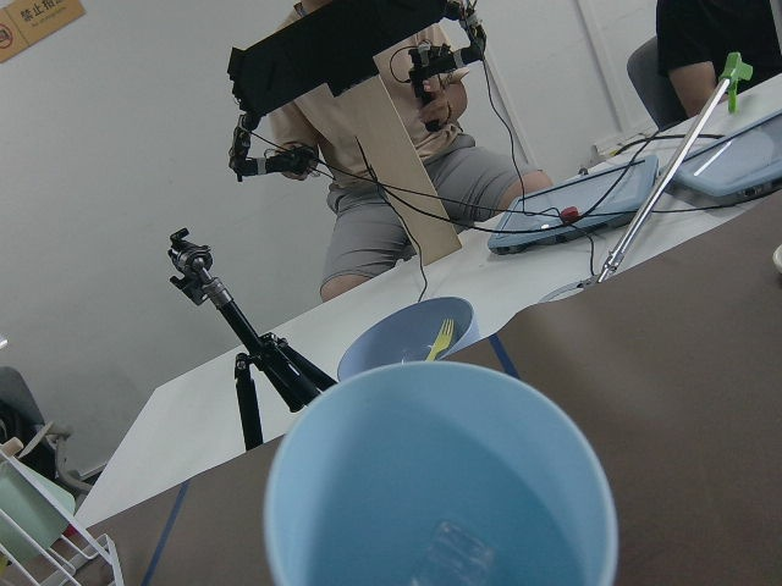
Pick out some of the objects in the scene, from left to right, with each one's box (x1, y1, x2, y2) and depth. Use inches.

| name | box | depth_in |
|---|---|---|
| black tripod | [169, 228, 336, 450] | 27.3 |
| wooden board | [337, 77, 461, 265] | 44.3 |
| yellow fork | [425, 319, 455, 361] | 30.8 |
| metal rod | [596, 79, 731, 283] | 32.0 |
| gray chair | [627, 37, 687, 129] | 59.2 |

